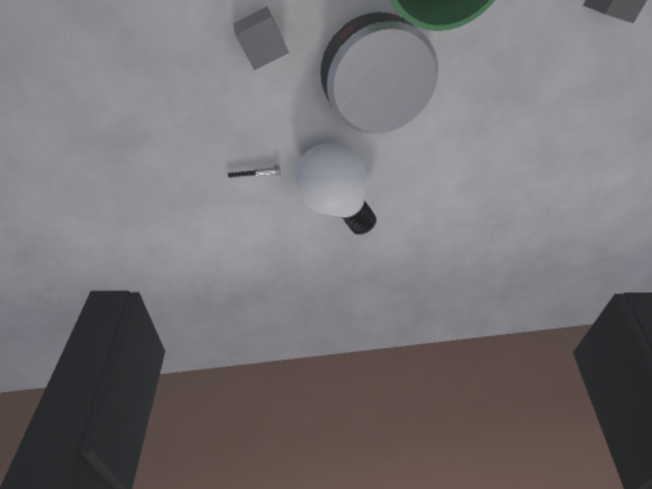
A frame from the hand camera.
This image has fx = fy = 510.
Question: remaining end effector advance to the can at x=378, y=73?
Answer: 275 mm.

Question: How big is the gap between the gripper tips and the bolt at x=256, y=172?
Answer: 336 mm.

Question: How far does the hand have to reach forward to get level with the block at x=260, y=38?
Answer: 271 mm.

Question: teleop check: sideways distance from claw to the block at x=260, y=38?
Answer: Left: 53 mm.

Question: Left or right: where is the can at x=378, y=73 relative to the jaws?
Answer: Right.

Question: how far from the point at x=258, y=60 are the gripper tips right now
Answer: 288 mm.

